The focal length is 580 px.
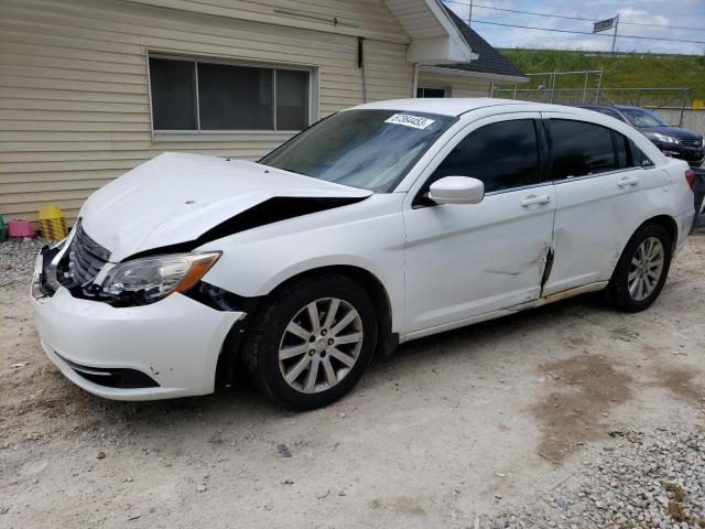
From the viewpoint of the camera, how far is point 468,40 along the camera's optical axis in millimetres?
13258

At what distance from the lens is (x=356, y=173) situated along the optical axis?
3.60m

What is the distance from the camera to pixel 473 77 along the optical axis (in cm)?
1294

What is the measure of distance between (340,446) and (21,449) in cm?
158

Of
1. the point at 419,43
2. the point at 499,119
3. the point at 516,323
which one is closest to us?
the point at 499,119

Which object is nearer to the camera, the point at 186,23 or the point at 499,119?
the point at 499,119

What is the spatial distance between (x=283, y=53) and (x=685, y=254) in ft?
20.8

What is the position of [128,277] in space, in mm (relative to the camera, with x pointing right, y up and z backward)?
(-1067, -60, -2750)

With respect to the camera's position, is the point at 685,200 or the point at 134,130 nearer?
the point at 685,200

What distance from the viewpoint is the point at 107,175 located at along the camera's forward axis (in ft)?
25.3

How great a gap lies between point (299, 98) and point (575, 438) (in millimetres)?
7626

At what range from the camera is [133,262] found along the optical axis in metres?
2.78

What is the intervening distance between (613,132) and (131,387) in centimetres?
394

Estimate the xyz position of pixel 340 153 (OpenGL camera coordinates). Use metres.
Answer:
(-0.08, 0.74, -3.85)

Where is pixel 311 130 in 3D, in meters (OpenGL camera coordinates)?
(-0.32, 1.05, -4.52)

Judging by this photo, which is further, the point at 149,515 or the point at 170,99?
the point at 170,99

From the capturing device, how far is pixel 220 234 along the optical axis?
285 cm

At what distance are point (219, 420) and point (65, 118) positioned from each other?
18.5ft

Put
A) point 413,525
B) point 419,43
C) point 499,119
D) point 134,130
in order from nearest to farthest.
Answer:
1. point 413,525
2. point 499,119
3. point 134,130
4. point 419,43

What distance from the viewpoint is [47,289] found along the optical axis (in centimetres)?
307

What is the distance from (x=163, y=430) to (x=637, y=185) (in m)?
3.90

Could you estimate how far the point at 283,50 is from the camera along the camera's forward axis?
8.80 meters

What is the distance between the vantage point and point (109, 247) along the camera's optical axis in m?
2.93
